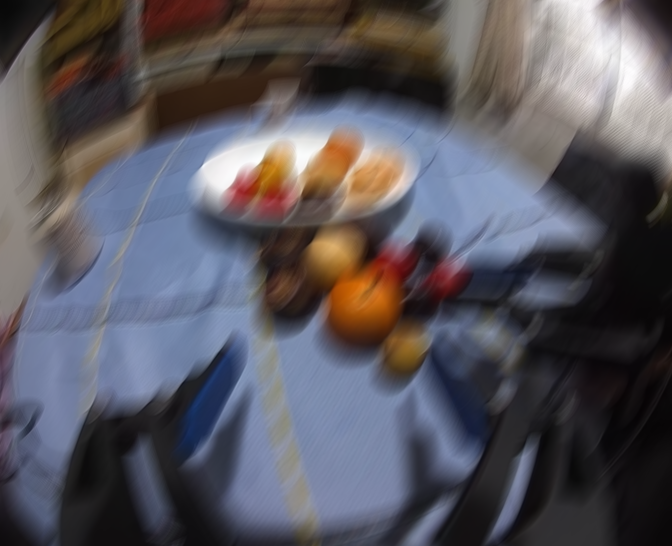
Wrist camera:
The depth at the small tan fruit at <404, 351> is 14 cm.
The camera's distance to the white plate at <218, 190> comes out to 26 cm.
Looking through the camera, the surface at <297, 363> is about 15 cm away.
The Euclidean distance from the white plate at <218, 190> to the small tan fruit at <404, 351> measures 25 cm.
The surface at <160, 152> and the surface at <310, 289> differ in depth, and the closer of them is the surface at <310, 289>.
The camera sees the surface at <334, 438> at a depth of 12 cm.
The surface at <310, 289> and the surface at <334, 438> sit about 9 cm from each other.
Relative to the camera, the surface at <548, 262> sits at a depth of 14 cm.
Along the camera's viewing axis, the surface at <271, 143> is 35 cm out.
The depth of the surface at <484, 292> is 14 cm.
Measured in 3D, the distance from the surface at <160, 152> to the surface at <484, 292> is 64 cm.
